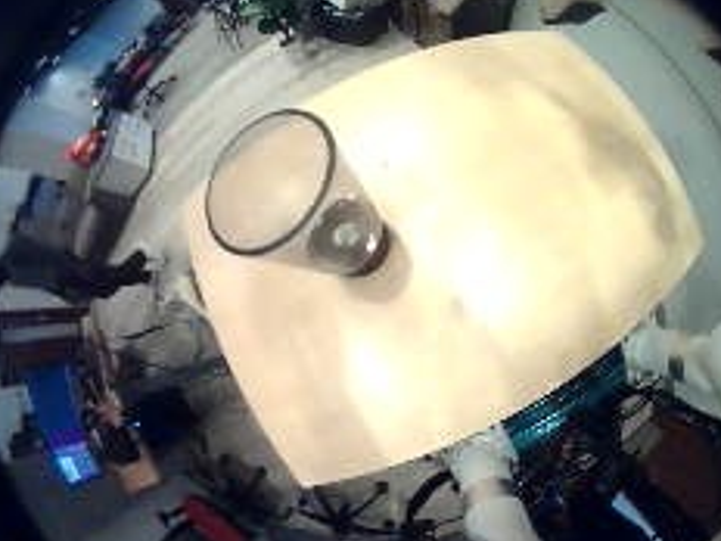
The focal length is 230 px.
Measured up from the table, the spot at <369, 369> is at 0.0 cm.
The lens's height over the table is 38.0 cm.
